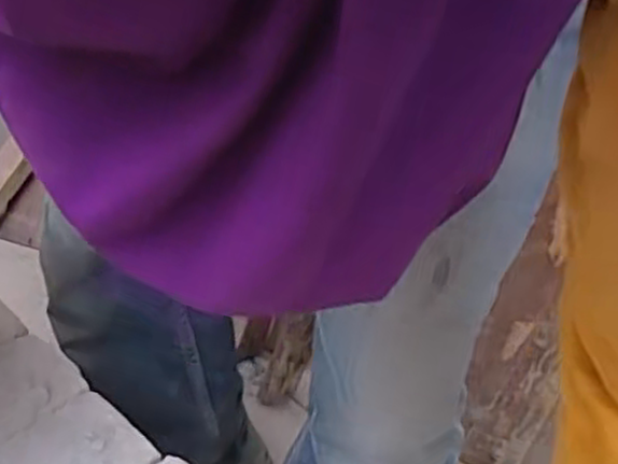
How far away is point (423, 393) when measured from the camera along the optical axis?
530 mm

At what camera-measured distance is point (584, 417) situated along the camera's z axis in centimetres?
36.1

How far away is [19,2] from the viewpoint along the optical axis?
0.644 feet

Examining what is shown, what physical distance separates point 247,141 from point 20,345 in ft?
1.415

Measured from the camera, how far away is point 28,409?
543 millimetres

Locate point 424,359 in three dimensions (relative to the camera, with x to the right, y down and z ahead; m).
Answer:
(0.069, 0.078, 0.525)

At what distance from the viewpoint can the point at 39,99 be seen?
25.2cm

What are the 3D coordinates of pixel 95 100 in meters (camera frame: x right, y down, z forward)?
(-0.064, -0.039, 0.245)

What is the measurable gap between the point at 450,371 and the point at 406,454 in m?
0.061

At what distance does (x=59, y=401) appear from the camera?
0.556m

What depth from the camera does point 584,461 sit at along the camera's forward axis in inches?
14.21

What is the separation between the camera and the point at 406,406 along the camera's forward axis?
532 mm

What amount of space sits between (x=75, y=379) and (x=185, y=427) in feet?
0.643

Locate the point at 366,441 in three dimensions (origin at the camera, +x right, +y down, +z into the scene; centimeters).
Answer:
(3.6, 13.5, 54.0)

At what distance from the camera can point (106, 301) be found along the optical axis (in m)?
0.658

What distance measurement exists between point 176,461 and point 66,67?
1.192 ft
